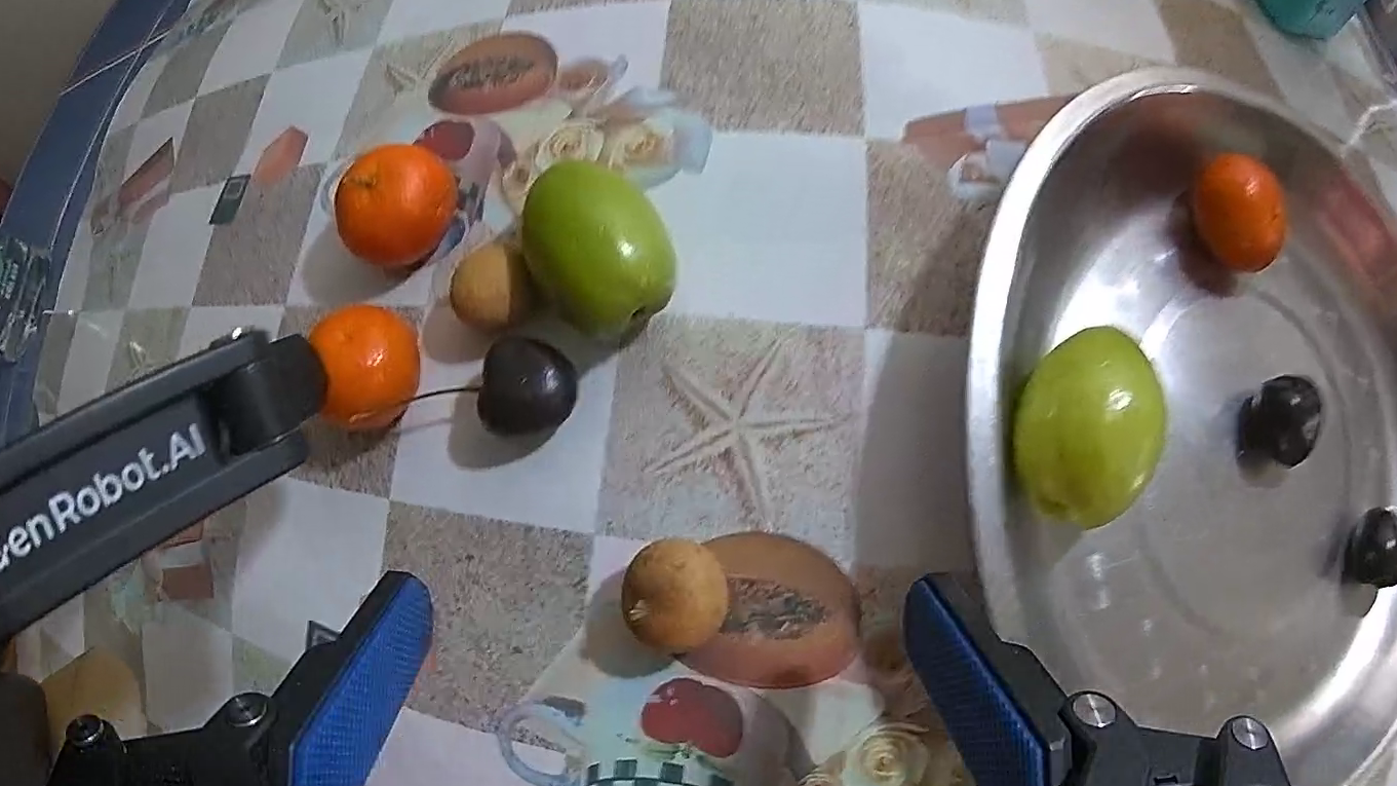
> teleop here, will the small brown fruit @ x=674, y=592 fit between the pads at 4 centimetres open?
Yes.
> Distance of the small brown fruit @ x=674, y=592 from the lens? Say it as you would aloud.
Thirteen centimetres.
> Please give distance of the green fruit @ x=1090, y=412 from the small brown fruit @ x=674, y=592. Say it as you would aloud.
Ten centimetres.
> Find the depth of the steel plate. Say it as you would aloud.
Thirteen centimetres.
